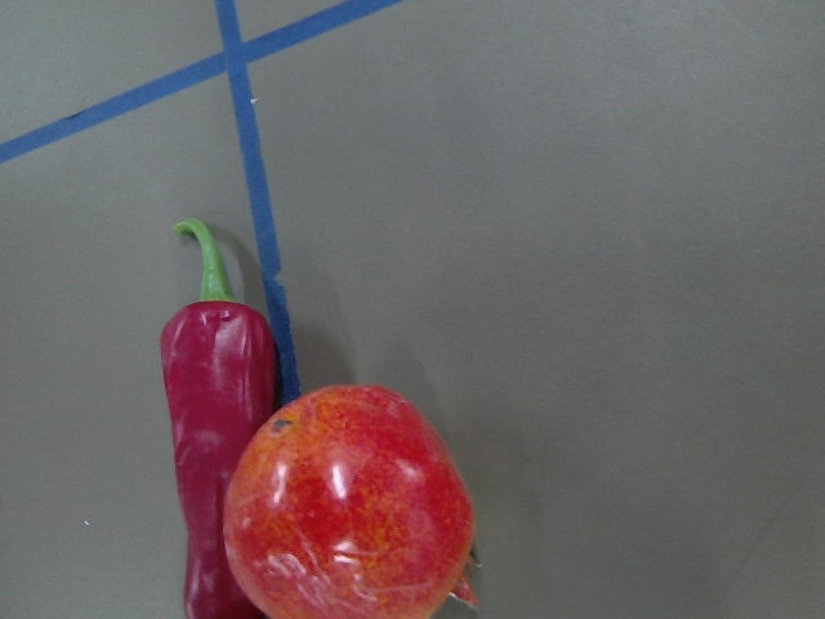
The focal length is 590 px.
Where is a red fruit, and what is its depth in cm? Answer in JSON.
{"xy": [348, 521], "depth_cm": 16.2}
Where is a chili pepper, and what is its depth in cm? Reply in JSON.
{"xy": [215, 342], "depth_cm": 22.8}
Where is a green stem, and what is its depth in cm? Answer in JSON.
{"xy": [213, 283], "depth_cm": 24.7}
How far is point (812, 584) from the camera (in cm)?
19.2
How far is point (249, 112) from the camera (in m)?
0.27
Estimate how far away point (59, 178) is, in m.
0.30
